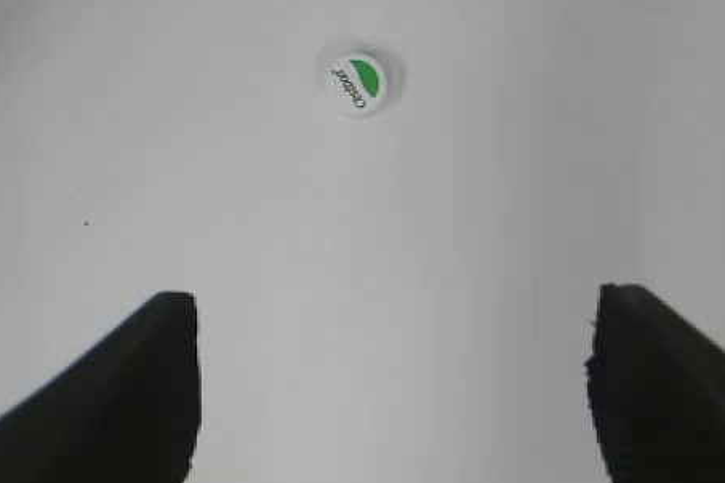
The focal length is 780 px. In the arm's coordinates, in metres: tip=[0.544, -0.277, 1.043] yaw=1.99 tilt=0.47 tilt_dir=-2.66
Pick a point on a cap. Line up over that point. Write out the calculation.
Cap: at (357, 79)
Going straight down, the gripper lands at: (403, 257)
Error right in the picture ≈ -0.021 m
Error up in the picture ≈ 0.085 m
Picture right, in the arm's axes = (cos(yaw), sin(yaw)) = (cos(1.99), sin(1.99)) = (-0.407, 0.913)
Picture up, in the arm's axes = (-sin(yaw), cos(yaw)) = (-0.913, -0.407)
Move = error right × picture right + error up × picture up = -0.021 × (-0.407, 0.913) + 0.085 × (-0.913, -0.407) = (-0.069, -0.054) m
Goal = tip + move = (0.544, -0.277) + (-0.069, -0.054) = (0.475, -0.331) m
Distance to move = √((-0.069)² + (-0.054)²) = 0.088 m
Lined up already (within 0.02 m)? 0.088 ≥ 0.02, so no
